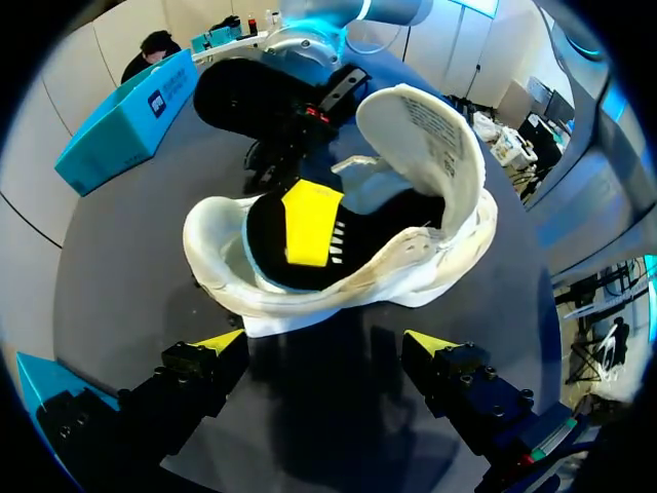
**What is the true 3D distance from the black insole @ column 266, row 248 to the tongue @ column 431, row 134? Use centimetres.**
9.3cm

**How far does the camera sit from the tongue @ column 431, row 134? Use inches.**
3.0in

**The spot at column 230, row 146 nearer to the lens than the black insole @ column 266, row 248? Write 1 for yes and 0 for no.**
0

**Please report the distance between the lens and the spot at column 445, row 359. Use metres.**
0.064m

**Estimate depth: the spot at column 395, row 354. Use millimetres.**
177mm

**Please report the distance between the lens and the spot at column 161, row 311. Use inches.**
7.2in

